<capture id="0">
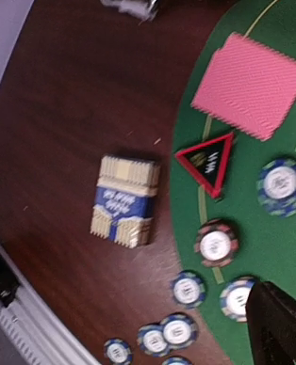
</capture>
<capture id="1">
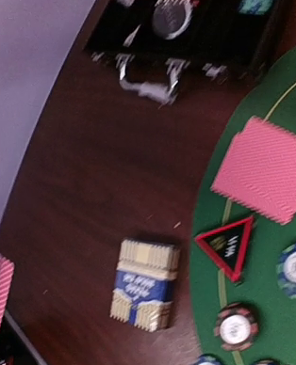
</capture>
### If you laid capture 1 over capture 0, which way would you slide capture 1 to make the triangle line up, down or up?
Up

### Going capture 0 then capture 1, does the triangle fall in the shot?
Yes

